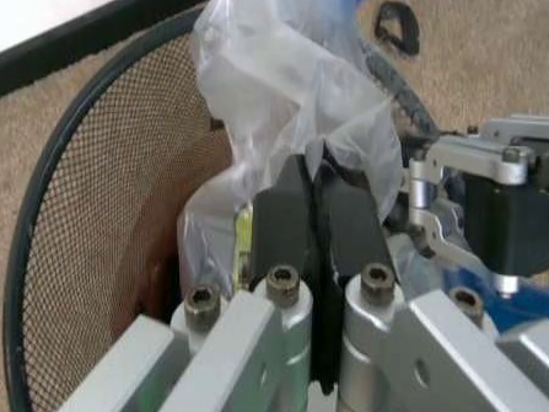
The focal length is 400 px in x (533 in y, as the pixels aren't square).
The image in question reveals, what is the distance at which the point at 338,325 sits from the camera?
97mm

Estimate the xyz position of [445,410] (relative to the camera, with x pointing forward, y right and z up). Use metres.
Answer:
(0.073, 0.031, -0.027)

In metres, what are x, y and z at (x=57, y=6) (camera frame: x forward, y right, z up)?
(0.434, -0.242, 0.167)

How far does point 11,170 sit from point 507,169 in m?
0.511

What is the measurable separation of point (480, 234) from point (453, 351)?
10.1cm

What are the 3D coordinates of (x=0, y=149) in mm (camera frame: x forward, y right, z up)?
(470, -327, 51)

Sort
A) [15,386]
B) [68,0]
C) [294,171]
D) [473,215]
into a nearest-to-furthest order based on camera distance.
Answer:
1. [294,171]
2. [473,215]
3. [15,386]
4. [68,0]

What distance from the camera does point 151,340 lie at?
0.252ft

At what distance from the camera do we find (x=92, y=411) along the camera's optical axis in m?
0.065

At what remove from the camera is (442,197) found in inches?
6.96

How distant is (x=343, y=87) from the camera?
0.497 ft

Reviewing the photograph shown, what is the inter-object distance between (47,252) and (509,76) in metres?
0.566

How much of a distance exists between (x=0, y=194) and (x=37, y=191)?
0.307m

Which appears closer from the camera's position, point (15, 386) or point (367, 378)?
point (367, 378)

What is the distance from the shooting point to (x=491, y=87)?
20.89 inches

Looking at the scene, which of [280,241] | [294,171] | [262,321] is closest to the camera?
[262,321]

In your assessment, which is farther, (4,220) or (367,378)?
(4,220)

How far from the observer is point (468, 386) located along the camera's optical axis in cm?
6.6

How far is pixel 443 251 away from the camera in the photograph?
17.2 centimetres

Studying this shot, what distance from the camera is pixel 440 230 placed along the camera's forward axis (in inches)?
6.74

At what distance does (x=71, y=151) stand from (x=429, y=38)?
18.92 inches

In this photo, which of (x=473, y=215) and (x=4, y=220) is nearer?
(x=473, y=215)

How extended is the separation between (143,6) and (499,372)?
19.94 inches
